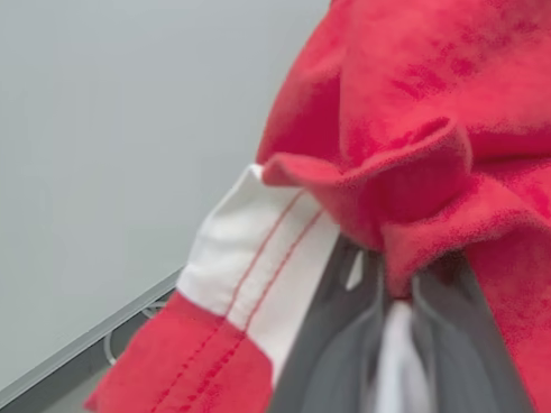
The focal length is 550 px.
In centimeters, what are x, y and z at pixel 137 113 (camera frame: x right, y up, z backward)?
(-13.7, 9.6, -61.0)

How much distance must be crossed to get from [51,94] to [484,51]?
1.765 ft

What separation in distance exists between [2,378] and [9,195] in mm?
219

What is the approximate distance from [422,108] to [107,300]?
2.166 ft

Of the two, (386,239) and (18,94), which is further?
(18,94)

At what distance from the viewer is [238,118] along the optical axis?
2.202ft

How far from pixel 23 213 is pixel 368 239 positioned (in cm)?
57.6

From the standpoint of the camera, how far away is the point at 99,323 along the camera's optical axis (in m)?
0.71

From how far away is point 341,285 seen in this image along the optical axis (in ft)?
0.28

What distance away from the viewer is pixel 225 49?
62.2 centimetres

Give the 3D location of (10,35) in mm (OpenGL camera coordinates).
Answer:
(-222, 148, -524)

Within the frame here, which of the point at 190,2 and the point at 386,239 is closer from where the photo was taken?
the point at 386,239

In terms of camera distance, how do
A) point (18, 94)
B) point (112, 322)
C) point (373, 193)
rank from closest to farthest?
point (373, 193) → point (18, 94) → point (112, 322)

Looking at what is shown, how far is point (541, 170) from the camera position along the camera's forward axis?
91 mm

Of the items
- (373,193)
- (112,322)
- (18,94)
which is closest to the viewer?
(373,193)

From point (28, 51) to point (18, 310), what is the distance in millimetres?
273

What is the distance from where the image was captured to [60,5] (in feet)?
1.74

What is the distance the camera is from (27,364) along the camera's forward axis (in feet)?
2.24

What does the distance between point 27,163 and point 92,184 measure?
6.4cm

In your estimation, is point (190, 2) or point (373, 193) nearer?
point (373, 193)

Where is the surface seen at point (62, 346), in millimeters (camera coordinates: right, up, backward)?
(-233, -157, -695)

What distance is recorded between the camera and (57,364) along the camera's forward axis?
2.303 feet

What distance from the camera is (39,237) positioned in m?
0.62
